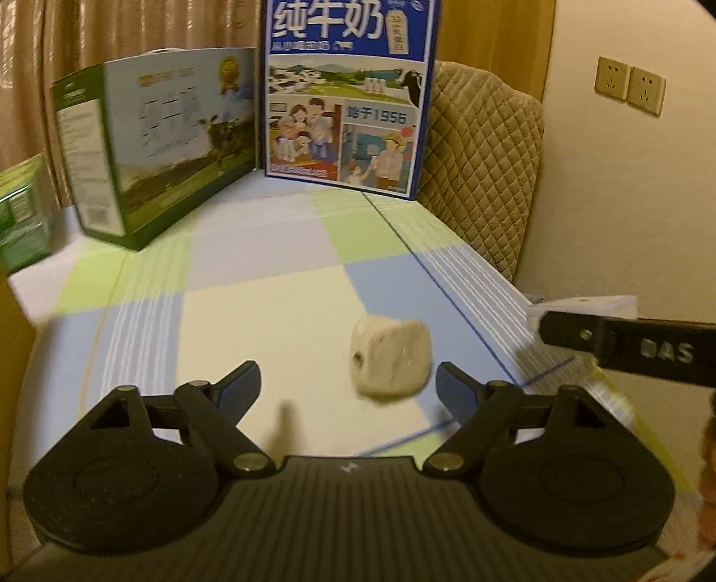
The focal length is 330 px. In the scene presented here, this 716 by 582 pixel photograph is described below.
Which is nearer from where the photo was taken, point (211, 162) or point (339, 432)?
point (339, 432)

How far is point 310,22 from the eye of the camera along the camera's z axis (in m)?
0.32

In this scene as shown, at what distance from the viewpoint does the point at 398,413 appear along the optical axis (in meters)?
0.19

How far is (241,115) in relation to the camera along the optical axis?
0.42 metres

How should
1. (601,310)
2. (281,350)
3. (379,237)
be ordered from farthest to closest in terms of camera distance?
1. (379,237)
2. (281,350)
3. (601,310)

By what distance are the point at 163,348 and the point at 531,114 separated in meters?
0.73

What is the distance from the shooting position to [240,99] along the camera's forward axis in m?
0.40

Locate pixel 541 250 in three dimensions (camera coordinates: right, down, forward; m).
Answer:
(0.490, -0.086, 0.754)

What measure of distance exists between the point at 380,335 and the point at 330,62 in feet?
1.15

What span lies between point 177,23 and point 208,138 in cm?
95.4

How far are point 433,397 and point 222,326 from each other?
0.16 m

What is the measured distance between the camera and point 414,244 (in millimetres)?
347

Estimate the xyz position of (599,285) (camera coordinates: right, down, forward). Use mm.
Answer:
(569, 3, 605)

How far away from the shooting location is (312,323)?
0.813ft

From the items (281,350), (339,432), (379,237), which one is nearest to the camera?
(339,432)

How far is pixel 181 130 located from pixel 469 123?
467 millimetres

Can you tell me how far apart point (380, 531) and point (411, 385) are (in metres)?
0.15

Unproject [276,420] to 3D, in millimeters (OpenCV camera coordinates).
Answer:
(-43, 80, 182)

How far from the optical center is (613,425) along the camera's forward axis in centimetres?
6.0

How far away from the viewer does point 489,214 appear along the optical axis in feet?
2.12

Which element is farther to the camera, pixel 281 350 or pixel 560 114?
pixel 560 114

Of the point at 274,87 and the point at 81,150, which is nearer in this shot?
the point at 81,150

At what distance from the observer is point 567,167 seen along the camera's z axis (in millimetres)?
623
